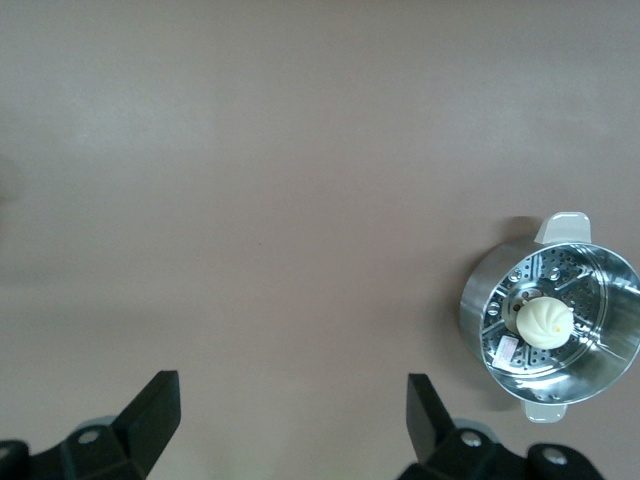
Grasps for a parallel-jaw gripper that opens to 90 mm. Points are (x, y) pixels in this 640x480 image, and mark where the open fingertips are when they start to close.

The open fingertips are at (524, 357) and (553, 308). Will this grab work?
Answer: No

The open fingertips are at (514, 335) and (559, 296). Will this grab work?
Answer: Yes

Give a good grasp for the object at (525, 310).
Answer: [[523, 343], [558, 296]]

